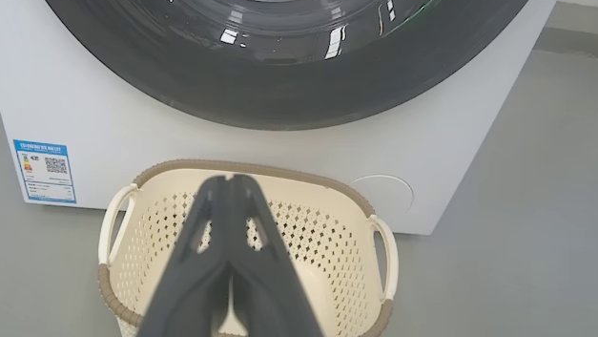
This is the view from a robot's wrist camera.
Operator: Quick sanity check: the surface at <9, 53> more than 90 centimeters out from the camera? True or false?
Robot: false
Operator: Which would the camera see as farther away: the surface at <586, 62> or the surface at <98, 8>?
Robot: surface at <586, 62>
Operator: Camera distance of the surface at <413, 297>, in cm? Digits only.
Robot: 63.3
